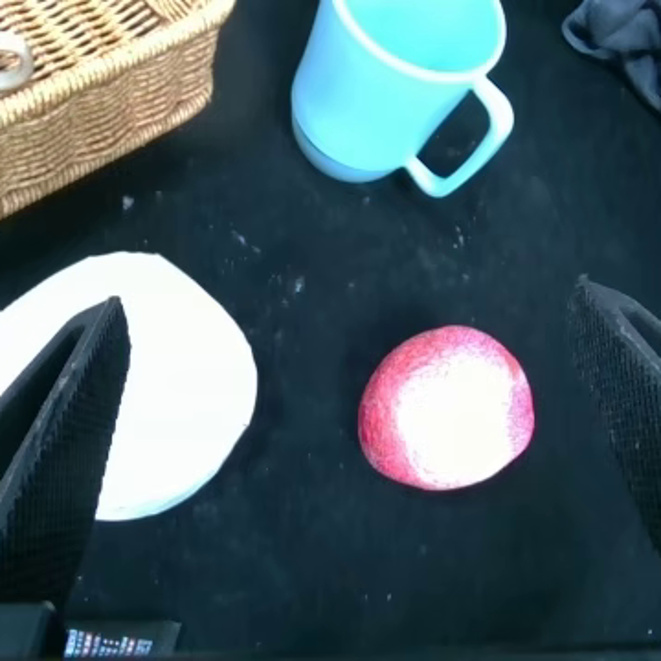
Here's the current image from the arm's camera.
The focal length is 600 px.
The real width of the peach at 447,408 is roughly 7 cm.
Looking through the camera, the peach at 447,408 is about 23 cm away.
